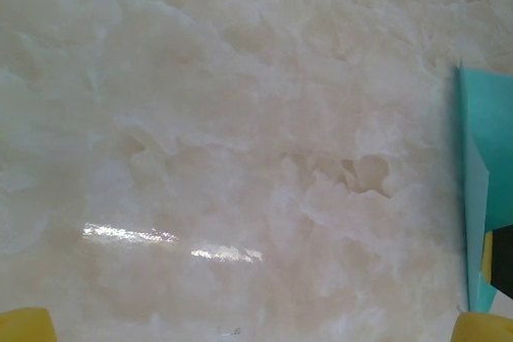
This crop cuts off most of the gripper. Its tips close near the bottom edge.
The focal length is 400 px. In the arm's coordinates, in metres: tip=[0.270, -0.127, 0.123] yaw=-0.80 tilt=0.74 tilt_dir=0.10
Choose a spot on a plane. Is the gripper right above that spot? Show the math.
Plane: at (506, 170)
Where the gripper would land: (136, 274)
Error right in the image ≈ 0.273 m
Error up in the image ≈ 0.067 m
Image right, in the arm's axes = (cos(yaw), sin(yaw)) = (cos(-0.80), sin(-0.80)) = (0.697, -0.717)
Image up, in the arm's axes = (-sin(yaw), cos(yaw)) = (0.717, 0.697)
Move = error right × image right + error up × image up = 0.273 × (0.697, -0.717) + 0.067 × (0.717, 0.697) = (0.238, -0.149) m
New position = tip + move = (0.270, -0.127) + (0.238, -0.149) = (0.508, -0.276) m
Distance to move = √(0.238² + (-0.149)²) = 0.281 m
Lined up (within 0.02 m)? 0.281 ≥ 0.02, so no
